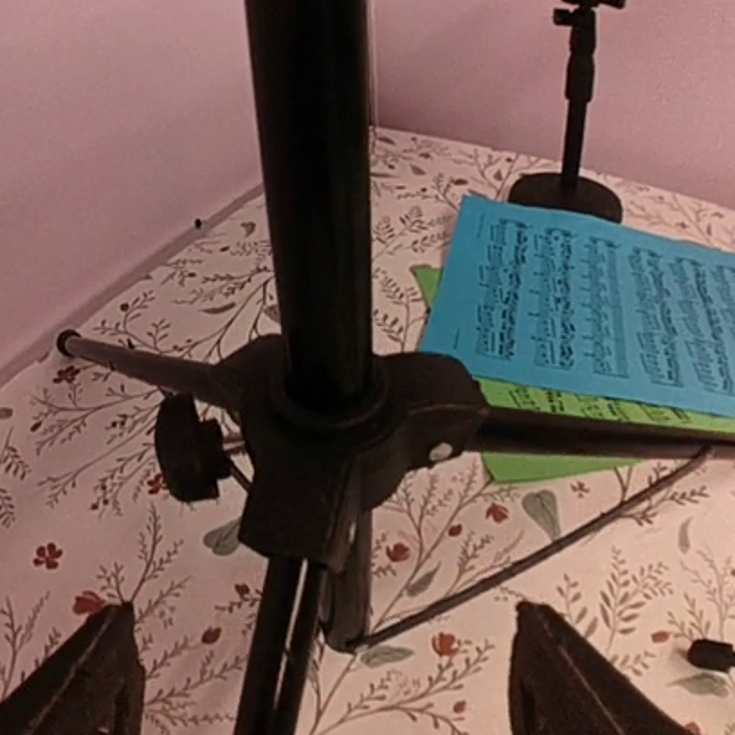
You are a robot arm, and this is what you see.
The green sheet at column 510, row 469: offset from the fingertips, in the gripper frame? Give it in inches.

right by 4.0 in, down by 4.6 in, forward by 7.5 in

